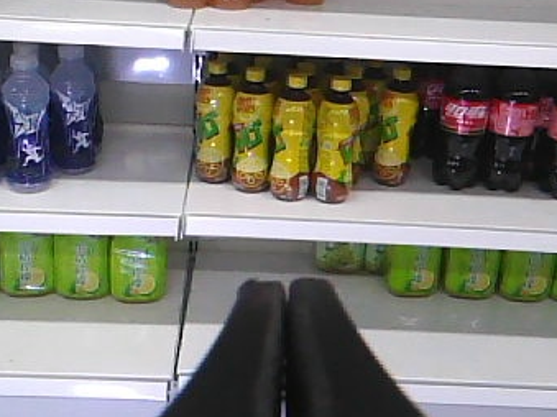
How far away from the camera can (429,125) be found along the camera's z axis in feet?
4.694

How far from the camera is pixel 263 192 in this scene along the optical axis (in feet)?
4.375

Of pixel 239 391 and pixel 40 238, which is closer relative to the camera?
pixel 239 391

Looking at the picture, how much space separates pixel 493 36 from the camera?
3.841ft

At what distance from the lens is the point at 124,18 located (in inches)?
44.87

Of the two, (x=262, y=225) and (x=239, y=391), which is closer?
(x=239, y=391)

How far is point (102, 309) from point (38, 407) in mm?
198

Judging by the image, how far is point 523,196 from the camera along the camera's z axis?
1388 millimetres

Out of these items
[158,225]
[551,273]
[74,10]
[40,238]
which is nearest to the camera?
[74,10]

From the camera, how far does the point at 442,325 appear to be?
1472mm

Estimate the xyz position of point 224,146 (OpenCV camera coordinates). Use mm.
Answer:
(-90, -101, 1332)

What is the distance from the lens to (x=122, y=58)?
1493 mm

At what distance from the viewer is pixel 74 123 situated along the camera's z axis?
1.330 metres

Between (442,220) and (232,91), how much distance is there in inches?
15.39

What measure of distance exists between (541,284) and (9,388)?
944 mm

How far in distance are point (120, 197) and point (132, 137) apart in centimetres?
23.7

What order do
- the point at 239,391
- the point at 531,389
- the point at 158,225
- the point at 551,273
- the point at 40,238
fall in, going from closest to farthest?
the point at 239,391 < the point at 158,225 < the point at 531,389 < the point at 40,238 < the point at 551,273

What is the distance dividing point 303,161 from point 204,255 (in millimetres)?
438

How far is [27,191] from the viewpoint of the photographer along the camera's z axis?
1289 millimetres

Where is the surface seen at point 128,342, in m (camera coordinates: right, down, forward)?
(-0.250, 0.222, 1.389)

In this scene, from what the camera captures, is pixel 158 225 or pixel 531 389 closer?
pixel 158 225

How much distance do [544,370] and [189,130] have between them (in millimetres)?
759

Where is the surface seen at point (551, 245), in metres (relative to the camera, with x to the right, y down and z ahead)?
(0.426, 0.057, 1.286)
